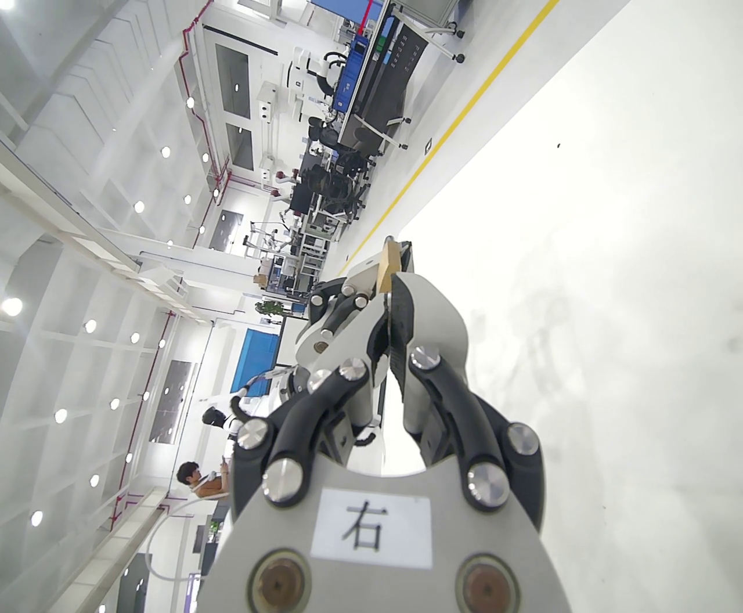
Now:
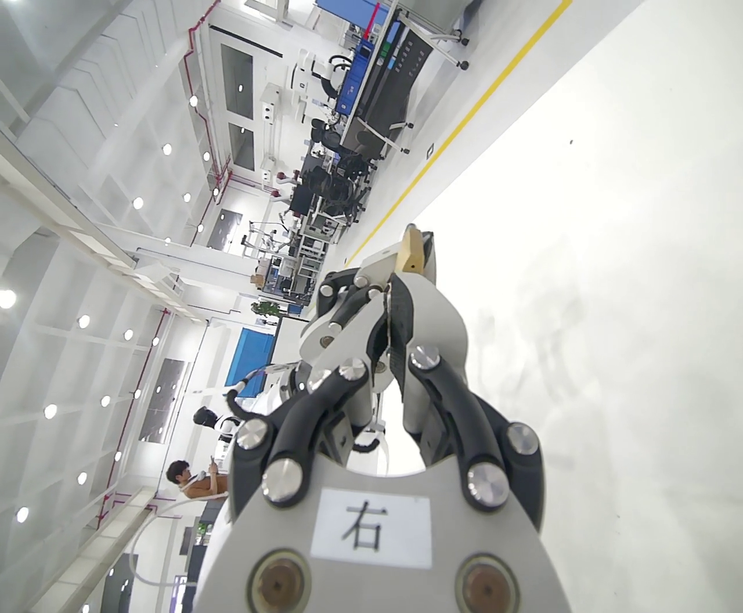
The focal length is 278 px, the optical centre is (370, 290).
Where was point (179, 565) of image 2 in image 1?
[193, 563]
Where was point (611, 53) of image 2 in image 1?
[598, 54]
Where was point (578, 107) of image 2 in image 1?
[566, 109]
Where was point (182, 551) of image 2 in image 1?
[195, 549]
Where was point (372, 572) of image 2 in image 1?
on the gripper
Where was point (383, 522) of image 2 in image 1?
on the gripper
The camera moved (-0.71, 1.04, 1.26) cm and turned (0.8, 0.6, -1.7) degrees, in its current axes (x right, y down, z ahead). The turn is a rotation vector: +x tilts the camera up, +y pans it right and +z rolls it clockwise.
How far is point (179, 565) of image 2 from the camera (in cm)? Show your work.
Match in image 1: (193, 563)
Lens distortion: too large to triangulate
Depth ≈ 481.5 cm
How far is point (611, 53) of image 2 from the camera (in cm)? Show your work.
Match in image 1: (598, 54)
Lens distortion: too large to triangulate
Depth ≈ 27.4 cm
